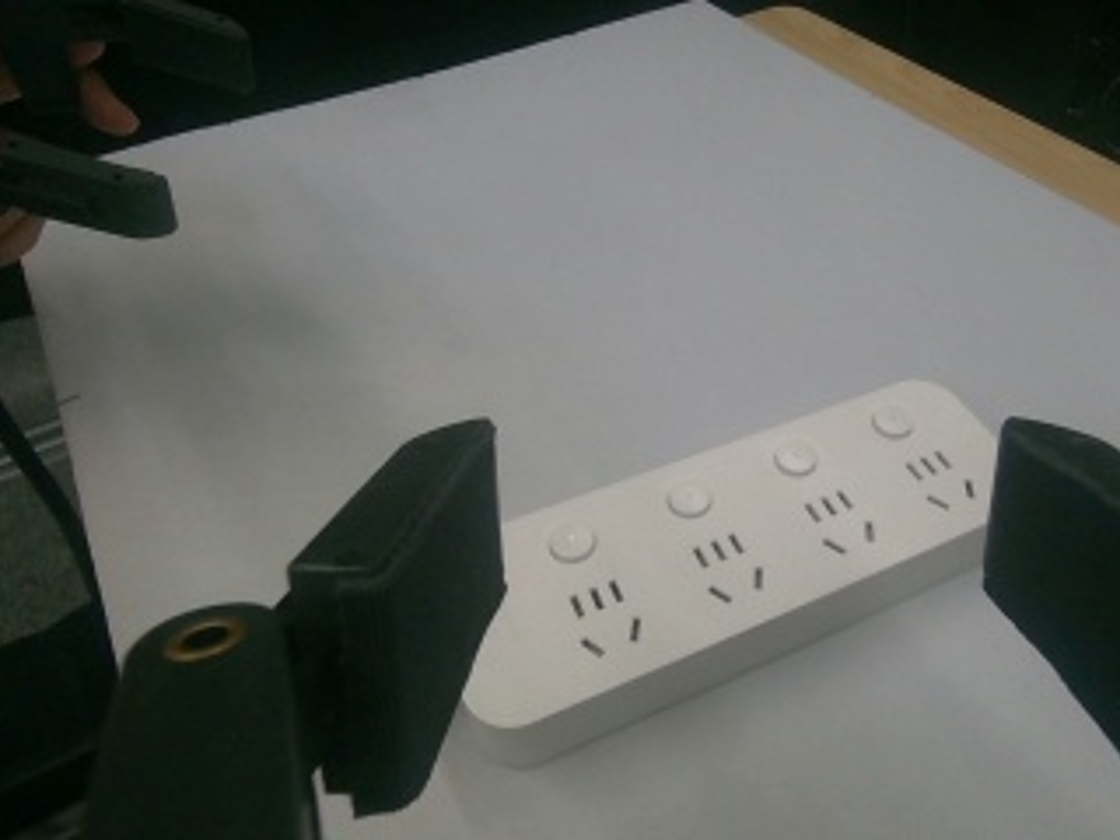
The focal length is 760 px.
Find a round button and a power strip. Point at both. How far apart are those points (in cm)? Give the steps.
Round button: pixel (572, 540), depth ≈ 24.9 cm
Power strip: pixel (705, 565), depth ≈ 24.6 cm
Gap across the image ≈ 4.4 cm
Depth gap = 24.9 - 24.6 = 0.3 cm
Distance = √(gap across the image² + depth gap²) = √(4.4² + 0.3²) = 4.4 cm
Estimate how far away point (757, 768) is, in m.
0.235
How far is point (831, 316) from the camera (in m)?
0.378
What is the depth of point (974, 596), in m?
0.276
